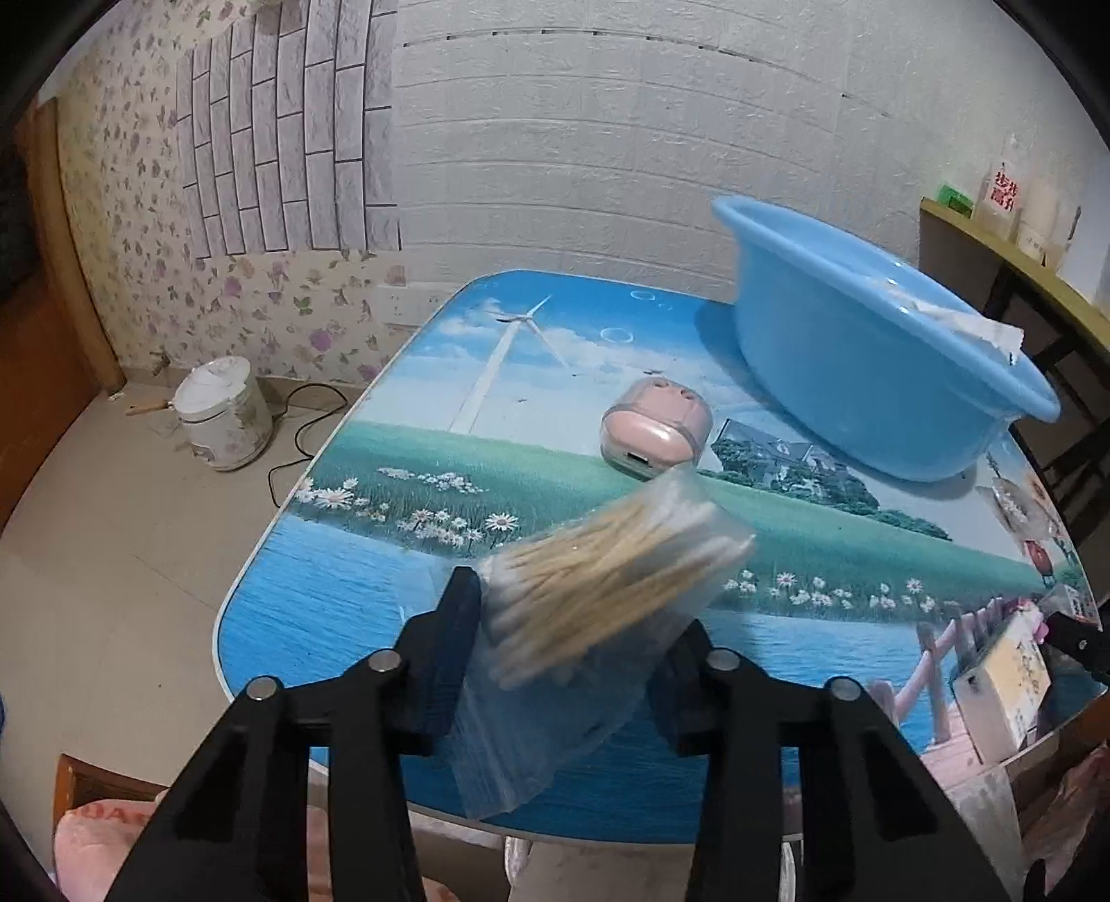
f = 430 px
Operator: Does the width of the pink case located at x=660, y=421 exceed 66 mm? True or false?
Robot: false
